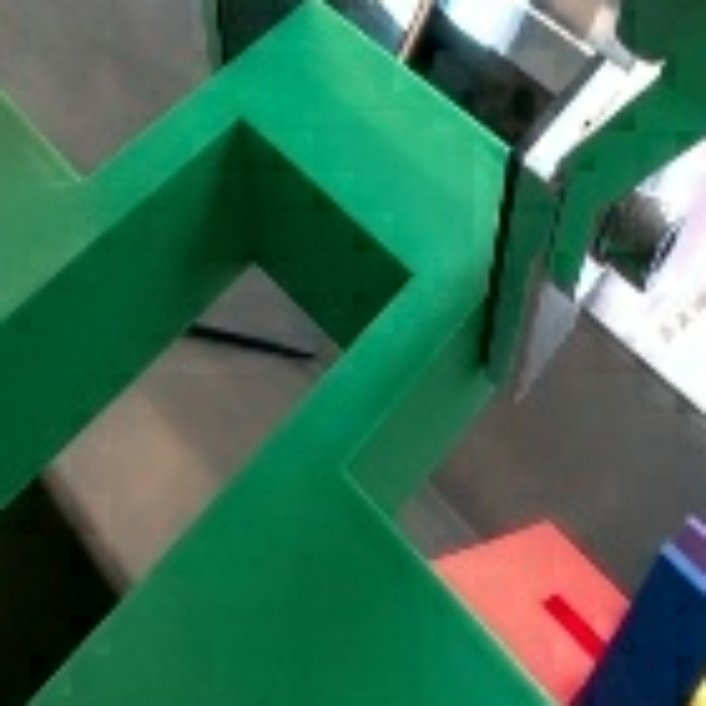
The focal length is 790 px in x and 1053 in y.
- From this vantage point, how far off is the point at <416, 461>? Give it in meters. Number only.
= 0.130
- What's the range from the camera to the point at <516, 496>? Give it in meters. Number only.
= 0.573
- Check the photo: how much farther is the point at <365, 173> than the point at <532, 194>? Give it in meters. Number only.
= 0.029
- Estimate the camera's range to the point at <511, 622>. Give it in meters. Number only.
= 0.314
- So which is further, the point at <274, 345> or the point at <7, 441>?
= point at <274, 345>
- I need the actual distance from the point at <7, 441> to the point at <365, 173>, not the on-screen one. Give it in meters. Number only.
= 0.071
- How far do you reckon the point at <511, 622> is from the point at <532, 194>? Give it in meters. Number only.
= 0.230
